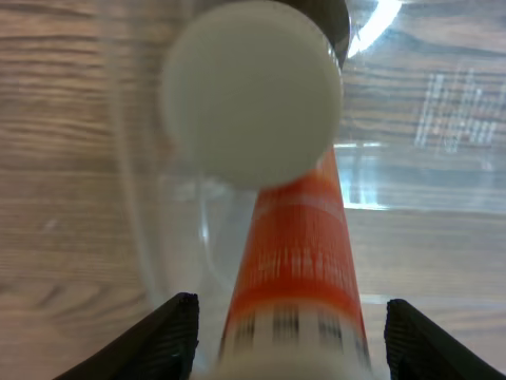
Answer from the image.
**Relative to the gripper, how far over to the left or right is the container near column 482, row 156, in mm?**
Right: 102 millimeters

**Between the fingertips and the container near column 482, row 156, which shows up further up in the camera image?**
The container near column 482, row 156

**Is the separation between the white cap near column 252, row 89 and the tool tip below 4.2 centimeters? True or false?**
False

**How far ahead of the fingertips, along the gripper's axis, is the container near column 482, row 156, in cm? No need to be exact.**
About 10 centimeters

